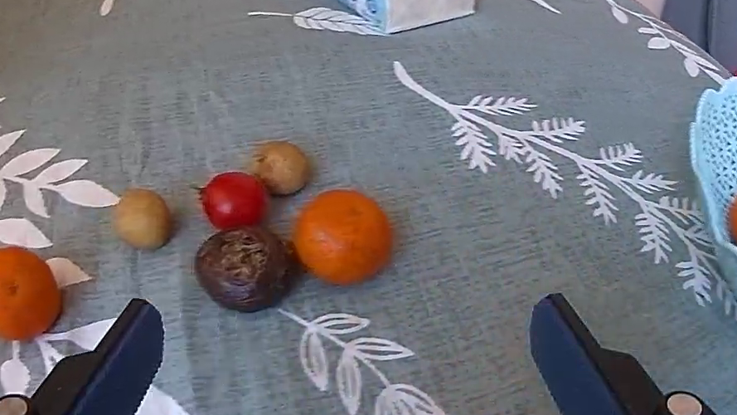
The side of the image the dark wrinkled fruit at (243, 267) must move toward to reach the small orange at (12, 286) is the left.
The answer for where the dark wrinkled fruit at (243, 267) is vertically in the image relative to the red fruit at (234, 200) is down.
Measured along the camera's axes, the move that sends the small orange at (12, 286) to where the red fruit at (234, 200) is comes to 8.0 centimeters right, 3.1 centimeters up and 5.4 centimeters forward.
